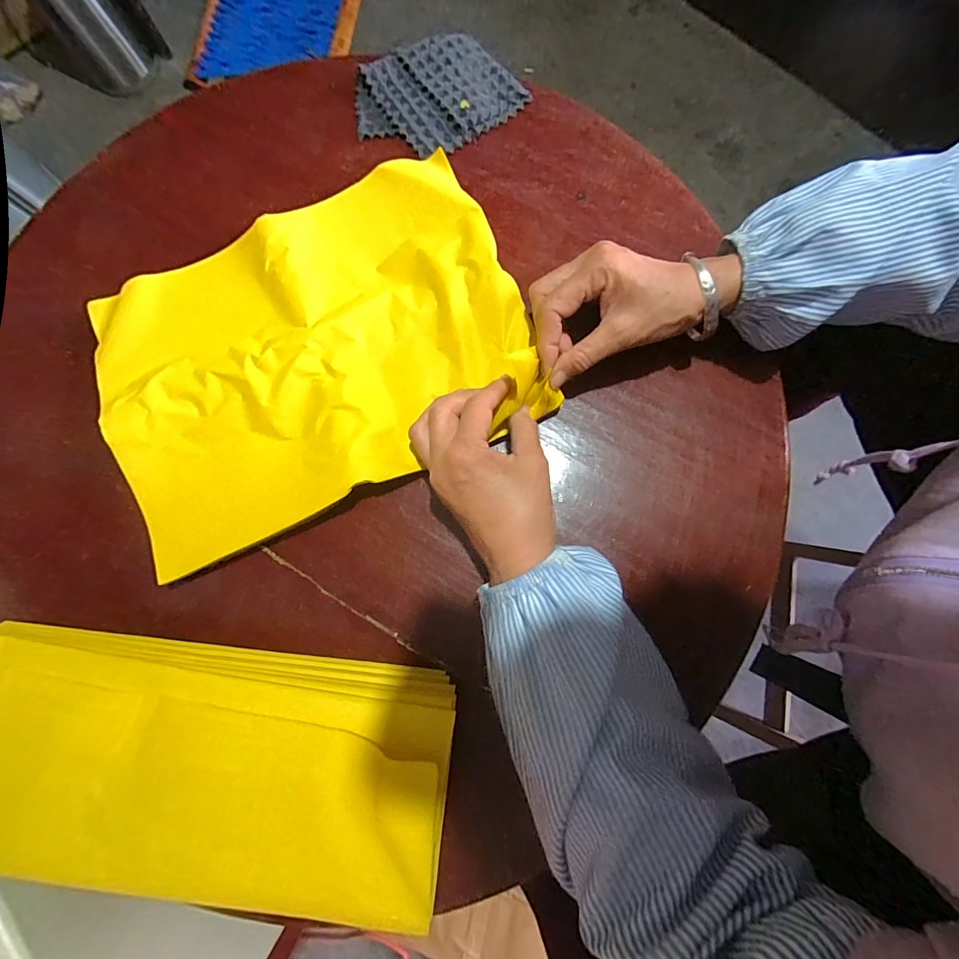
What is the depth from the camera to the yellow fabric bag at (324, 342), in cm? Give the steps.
Opposite edges: (108, 450), (506, 271)
Physical size across the line of sight ≈ 35.9 cm
Size in the image = √((506 - 108)² + (450 - 271)²) = 436 px
Focal length ≈ 410 px
Depth = focal length · physical size / size in the image = 410 · 35.9 / 436 = 33.8 cm
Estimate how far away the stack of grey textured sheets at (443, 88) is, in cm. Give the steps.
Opposite edges: (354, 98), (531, 98)
Physical size across the line of sight ≈ 17.0 cm
Size in the image = 531 - 354 = 177 px
Depth = focal length · physical size / size in the image = 410 · 17.0 / 177 = 39.4 cm
